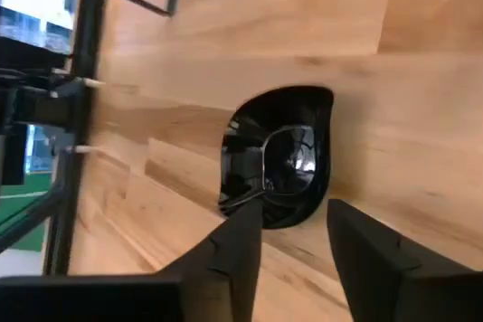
Query: From the wrist camera view, how far is the plate seen at (x=279, y=159) from the fingertips? Give it in centimeters.
Result: 7.0
